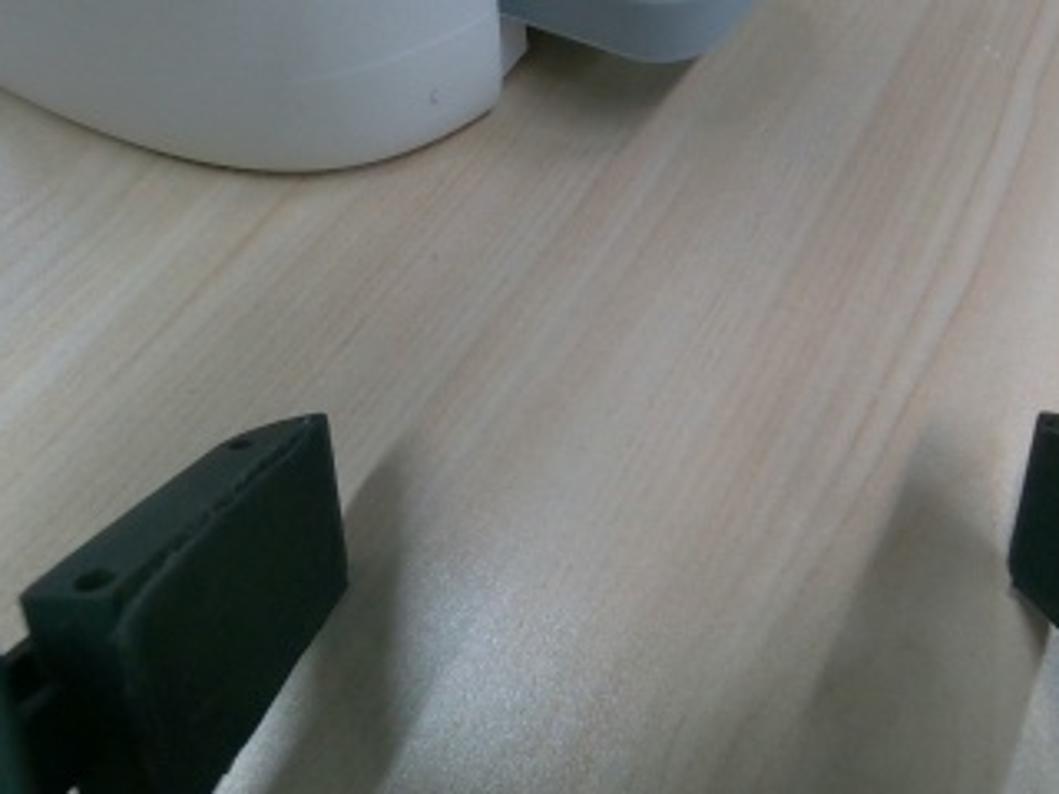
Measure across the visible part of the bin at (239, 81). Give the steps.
True size ~ 9.6 cm
Edges: (1, 86), (498, 86)
Apparent size = 498 - 1 = 497 px
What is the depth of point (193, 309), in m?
0.12
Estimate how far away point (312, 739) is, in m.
0.09
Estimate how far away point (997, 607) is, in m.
0.10
